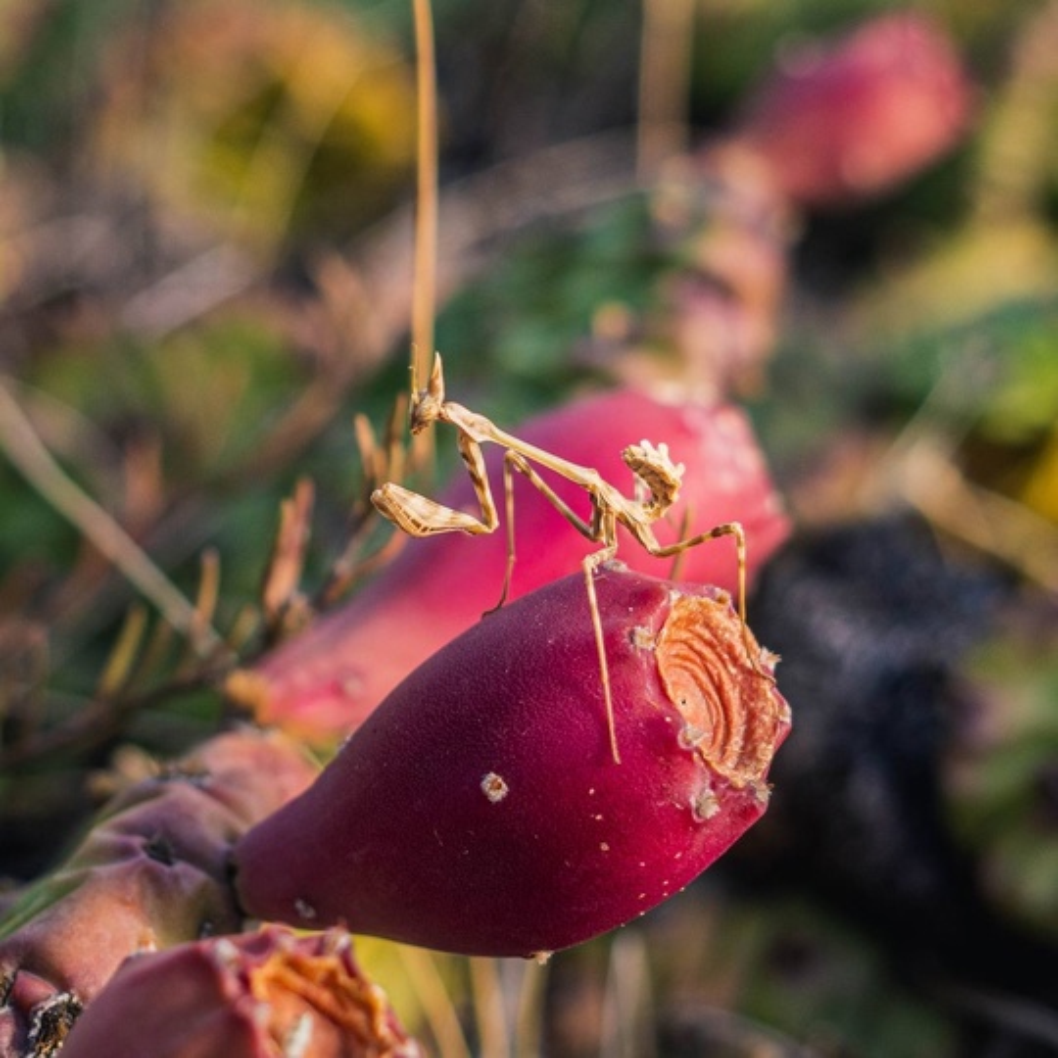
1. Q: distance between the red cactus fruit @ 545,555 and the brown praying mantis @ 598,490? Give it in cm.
2.4 cm
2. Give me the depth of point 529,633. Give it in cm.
20.8 cm
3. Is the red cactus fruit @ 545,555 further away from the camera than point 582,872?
yes
